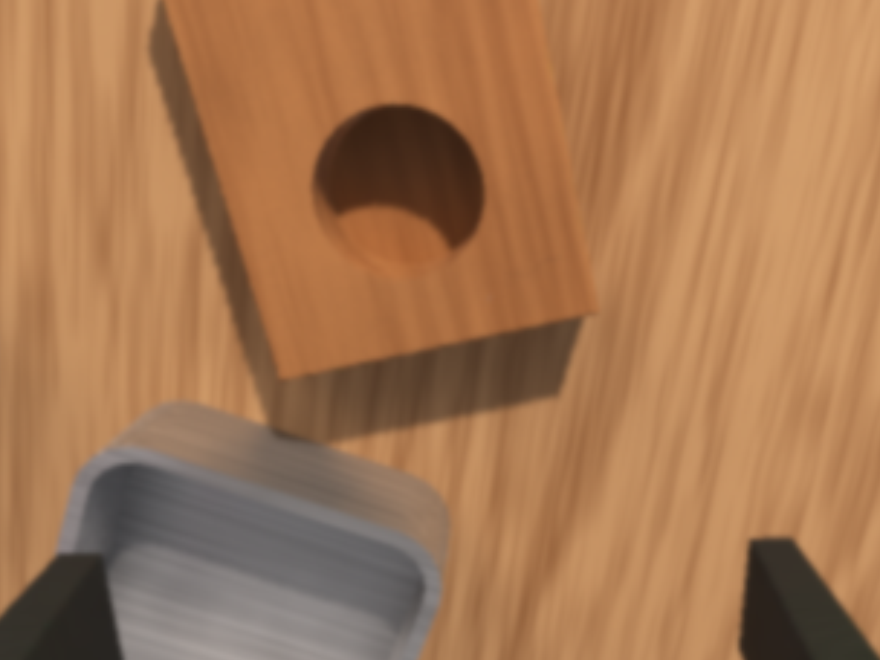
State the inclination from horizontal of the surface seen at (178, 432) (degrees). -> 90
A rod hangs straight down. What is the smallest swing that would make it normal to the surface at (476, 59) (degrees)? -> 0
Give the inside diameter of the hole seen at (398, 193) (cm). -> 3
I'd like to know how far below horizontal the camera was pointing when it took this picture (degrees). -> 75
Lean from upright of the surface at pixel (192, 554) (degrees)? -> 90
